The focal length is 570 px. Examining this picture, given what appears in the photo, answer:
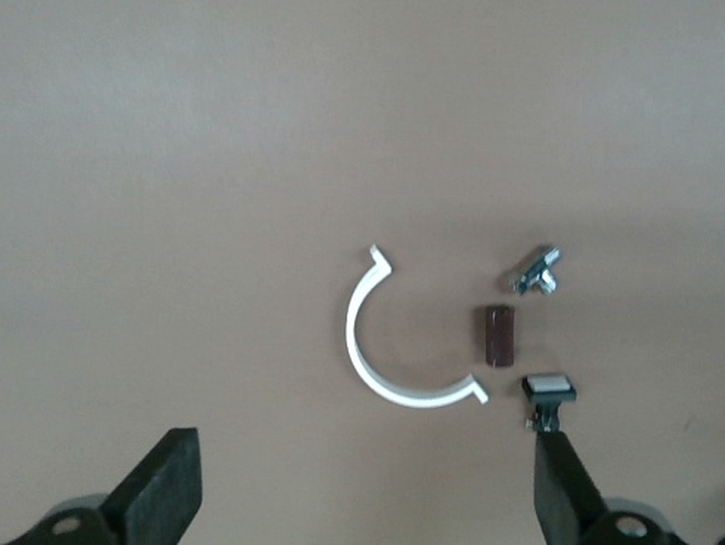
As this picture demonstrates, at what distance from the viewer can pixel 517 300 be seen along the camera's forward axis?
598mm

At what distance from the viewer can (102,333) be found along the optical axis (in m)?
0.604

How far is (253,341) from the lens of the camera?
1.989 feet

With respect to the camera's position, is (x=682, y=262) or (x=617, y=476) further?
(x=617, y=476)

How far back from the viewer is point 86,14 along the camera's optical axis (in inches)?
21.25

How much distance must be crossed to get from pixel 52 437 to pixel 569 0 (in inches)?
27.23

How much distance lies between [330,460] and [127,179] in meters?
0.358

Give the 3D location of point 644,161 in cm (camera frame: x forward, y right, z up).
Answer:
(56.8, 29.3, 11.5)

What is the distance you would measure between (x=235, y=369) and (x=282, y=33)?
0.342 metres

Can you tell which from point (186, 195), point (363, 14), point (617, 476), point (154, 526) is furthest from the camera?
point (617, 476)

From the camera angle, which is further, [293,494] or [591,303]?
[293,494]

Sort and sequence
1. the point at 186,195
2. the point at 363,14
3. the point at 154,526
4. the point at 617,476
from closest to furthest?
the point at 154,526
the point at 363,14
the point at 186,195
the point at 617,476

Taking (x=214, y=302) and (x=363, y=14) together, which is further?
(x=214, y=302)

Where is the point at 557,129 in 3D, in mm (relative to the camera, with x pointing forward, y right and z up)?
(561, 198, 145)

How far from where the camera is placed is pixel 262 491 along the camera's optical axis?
0.641 metres

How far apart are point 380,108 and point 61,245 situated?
0.344 m

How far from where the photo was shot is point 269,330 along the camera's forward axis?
1.980 ft

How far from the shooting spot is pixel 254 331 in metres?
0.604

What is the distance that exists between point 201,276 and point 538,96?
385 millimetres

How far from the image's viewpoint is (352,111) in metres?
0.558

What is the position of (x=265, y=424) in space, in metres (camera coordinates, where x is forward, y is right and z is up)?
(0.625, -0.103, -0.161)

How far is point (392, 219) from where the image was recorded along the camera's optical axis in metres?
0.580

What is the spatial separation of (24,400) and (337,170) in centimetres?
40.2
